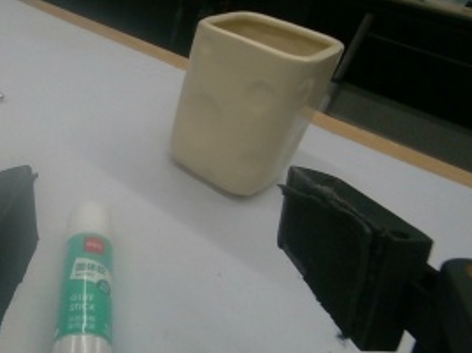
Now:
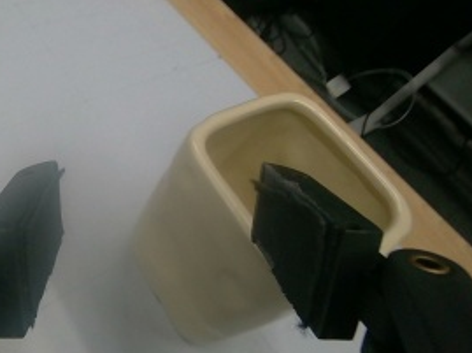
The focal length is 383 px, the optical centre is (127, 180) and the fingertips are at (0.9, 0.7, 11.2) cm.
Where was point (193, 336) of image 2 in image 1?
[246, 190]
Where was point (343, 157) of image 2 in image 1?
[294, 36]
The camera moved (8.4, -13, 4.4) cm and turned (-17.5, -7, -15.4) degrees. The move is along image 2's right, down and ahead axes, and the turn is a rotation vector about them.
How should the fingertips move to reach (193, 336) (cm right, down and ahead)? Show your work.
In image 1: (246, 190)
Lens distortion: small
Corrected for the turn = (246, 190) rotated by (17.5, 7, 15.4) degrees = (312, 110)
Shift in y = 110 - 336 = -226 px
Pixels from centre = 110 - 180 = -70 px
Depth = (focal length * move down - pixels from centre * move ahead) / shift = (383 * (-13) - (-70) * 4.4) / (-226) = (-4979 - (-308)) / (-226) = -4671 / (-226) = 20.7 cm
Right of the camera = (x - centre x) * depth / focal length = (193 - 127) * 20.7 / 383 = 3.6 cm
Down from the camera = (y - centre y) * depth / focal length = (336 - 180) * 20.7 / 383 = 8.4 cm
From the fingertips = (right, down, depth) - fingertips = (3.6, 8.4, 20.7) - (0.9, 0.7, 11.2) = (2.7, 7.7, 9.5) cm
Is that point where the fingertips would close? no
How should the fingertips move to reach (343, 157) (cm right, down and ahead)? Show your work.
In image 1: (294, 36)
Lens distortion: small
Corrected for the turn = (294, 36) rotated by (17.5, 7, 15.4) degrees = (448, -63)
Shift in y = -63 - 157 = -220 px
Pixels from centre = -63 - 180 = -243 px
Depth = (focal length * move down - pixels from centre * move ahead) / shift = (383 * (-13) - (-243) * 4.4) / (-220) = (-4979 - (-1069.2)) / (-220) = -3909.8 / (-220) = 17.8 cm
Right of the camera = (x - centre x) * depth / focal length = (343 - 127) * 17.8 / 383 = 10.0 cm
Down from the camera = (y - centre y) * depth / focal length = (157 - 180) * 17.8 / 383 = -1.1 cm
From the fingertips = (right, down, depth) - fingertips = (10.0, -1.1, 17.8) - (0.9, 0.7, 11.2) = (9.1, -1.8, 6.6) cm
Is that point where the fingertips would close? no
